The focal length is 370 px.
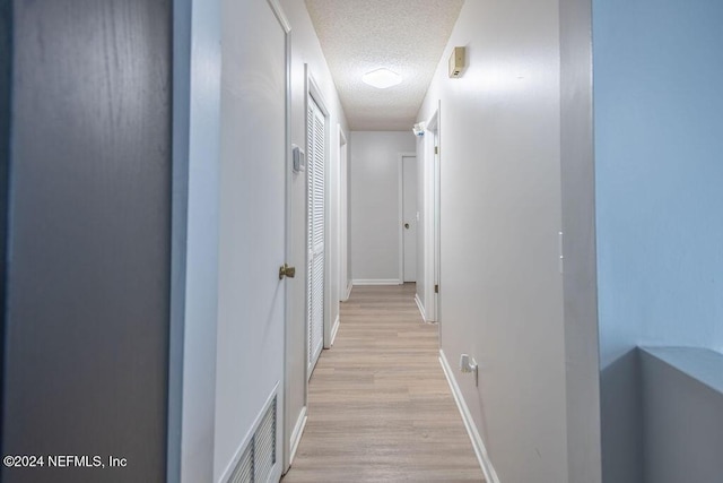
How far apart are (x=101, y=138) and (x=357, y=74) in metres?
3.25

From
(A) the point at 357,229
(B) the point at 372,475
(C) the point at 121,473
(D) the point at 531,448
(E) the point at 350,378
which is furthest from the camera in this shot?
(A) the point at 357,229

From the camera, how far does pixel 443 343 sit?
113 inches

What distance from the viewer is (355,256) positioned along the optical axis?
6.07 meters

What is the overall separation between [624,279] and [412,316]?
11.7 ft

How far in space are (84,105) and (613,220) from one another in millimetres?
842

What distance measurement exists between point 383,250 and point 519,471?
15.9 ft

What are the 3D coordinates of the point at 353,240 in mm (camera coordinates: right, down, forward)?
(-138, -18, 6059)

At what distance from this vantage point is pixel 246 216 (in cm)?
117

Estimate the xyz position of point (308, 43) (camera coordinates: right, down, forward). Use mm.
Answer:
(-320, -1204, 2271)

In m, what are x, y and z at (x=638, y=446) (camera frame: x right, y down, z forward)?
(0.51, 0.38, 0.69)

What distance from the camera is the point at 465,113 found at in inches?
81.6

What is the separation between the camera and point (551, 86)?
39.8 inches

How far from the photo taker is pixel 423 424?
6.69ft

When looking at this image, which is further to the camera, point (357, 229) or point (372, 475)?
point (357, 229)

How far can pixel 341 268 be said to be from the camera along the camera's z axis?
14.9 feet

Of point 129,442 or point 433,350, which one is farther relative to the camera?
point 433,350

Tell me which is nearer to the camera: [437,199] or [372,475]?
[372,475]

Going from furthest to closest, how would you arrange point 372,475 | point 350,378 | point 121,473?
1. point 350,378
2. point 372,475
3. point 121,473

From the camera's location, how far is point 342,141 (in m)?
4.63

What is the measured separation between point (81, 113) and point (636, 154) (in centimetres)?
88

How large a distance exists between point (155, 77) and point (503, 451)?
1.62 m

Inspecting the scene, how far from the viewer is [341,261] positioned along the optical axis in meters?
4.52
